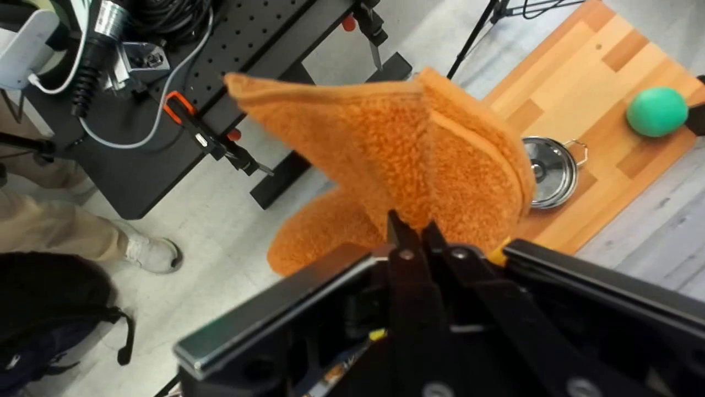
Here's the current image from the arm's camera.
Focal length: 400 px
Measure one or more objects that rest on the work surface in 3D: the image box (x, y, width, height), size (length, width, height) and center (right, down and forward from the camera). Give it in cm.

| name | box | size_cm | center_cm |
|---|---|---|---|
| green ball | [626, 87, 62, 50] | [6.0, 6.0, 3.7] | [39.2, -11.0, 52.9] |

